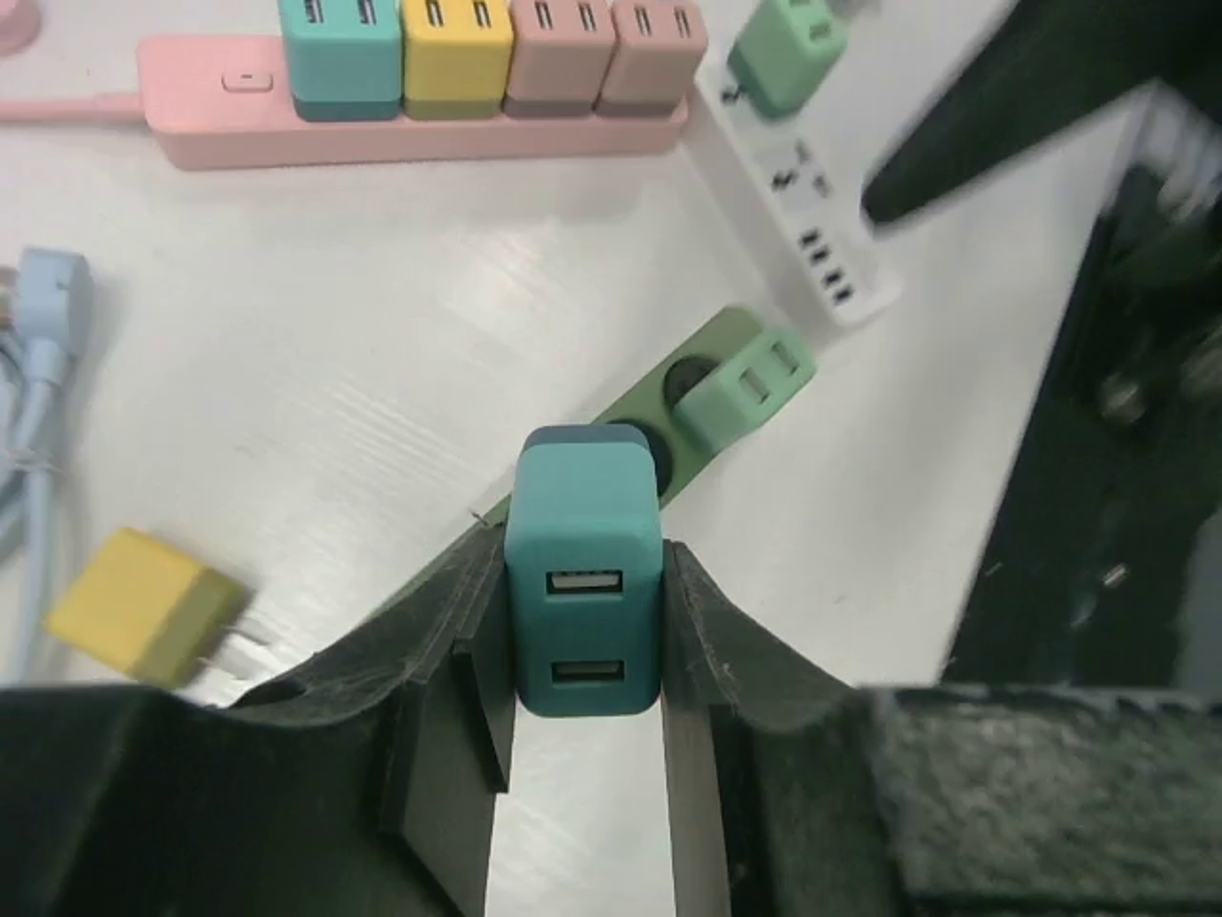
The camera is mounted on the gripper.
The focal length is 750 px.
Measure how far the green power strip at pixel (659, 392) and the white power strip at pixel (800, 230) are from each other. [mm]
Somewhere around 117 mm.
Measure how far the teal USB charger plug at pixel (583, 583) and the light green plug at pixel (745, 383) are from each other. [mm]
Somewhere around 169 mm.
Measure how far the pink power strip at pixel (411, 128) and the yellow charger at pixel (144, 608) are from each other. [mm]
Somewhere around 215 mm.
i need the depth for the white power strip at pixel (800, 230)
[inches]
Around 14.1 in.
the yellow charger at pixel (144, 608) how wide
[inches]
I'd estimate 2.0 in.
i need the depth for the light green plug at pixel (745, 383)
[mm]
Depth: 271 mm.
